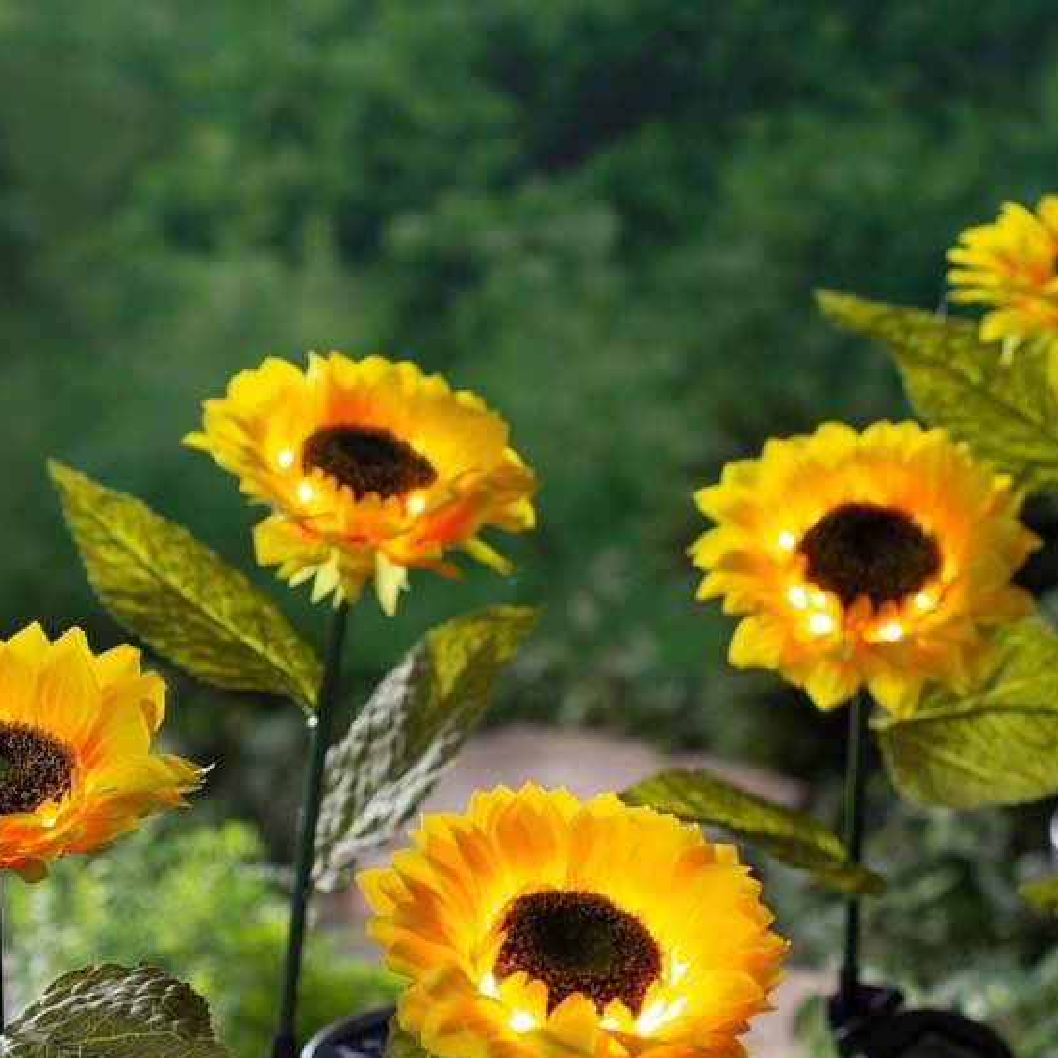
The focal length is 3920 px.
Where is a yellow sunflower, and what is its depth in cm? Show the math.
Pixel: (576, 947)
Edges: (368, 901), (768, 993)
Size in pixels = √((768 - 368)² + (993 - 901)²) = 410 px
Physical size ≈ 14.0 cm
Depth = focal length × physical size / size in pixels = 3920 × 14.0 / 410 = 133.9 cm
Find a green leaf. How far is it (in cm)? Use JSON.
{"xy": [108, 1043], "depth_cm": 137.6}
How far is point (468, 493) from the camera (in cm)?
166.8
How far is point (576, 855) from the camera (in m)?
1.374
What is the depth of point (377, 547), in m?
1.653
